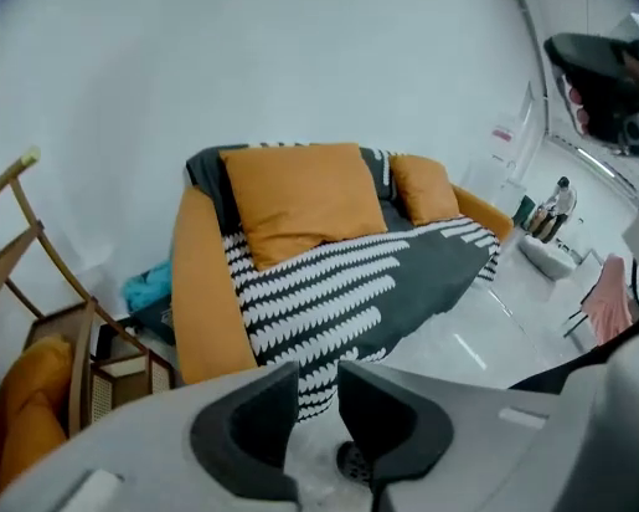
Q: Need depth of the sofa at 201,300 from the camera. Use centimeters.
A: 26.8 centimeters
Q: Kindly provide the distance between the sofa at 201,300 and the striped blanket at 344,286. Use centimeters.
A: 33.9 centimeters
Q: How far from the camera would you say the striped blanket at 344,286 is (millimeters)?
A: 490 millimeters
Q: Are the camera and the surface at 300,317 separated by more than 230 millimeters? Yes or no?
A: yes
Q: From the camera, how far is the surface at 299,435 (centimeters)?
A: 47.2 centimeters
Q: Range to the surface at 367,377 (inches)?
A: 3.0 inches
